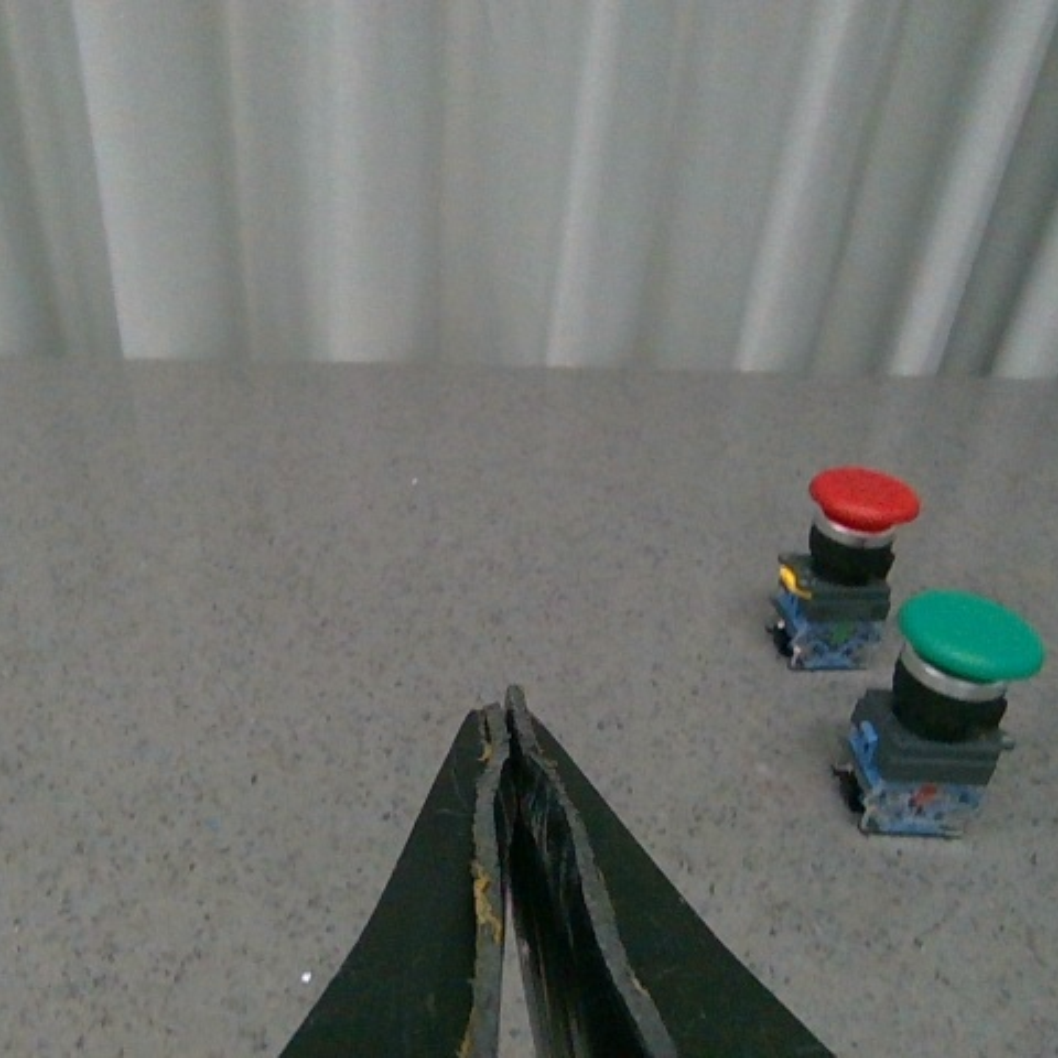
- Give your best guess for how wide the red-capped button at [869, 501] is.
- Probably around 0.04 m.
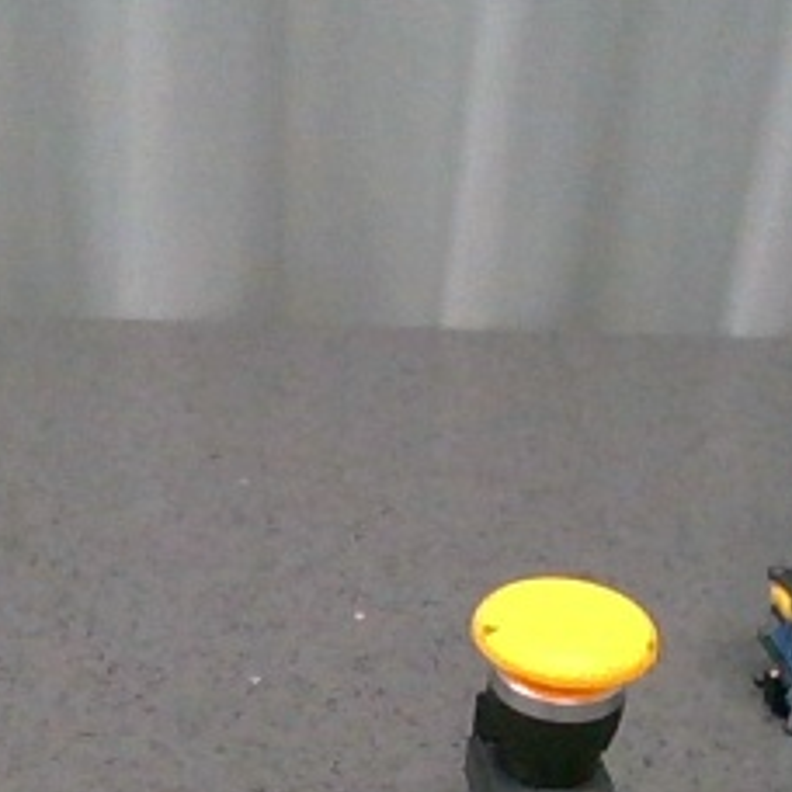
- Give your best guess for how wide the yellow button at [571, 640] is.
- Probably around 0.04 m.
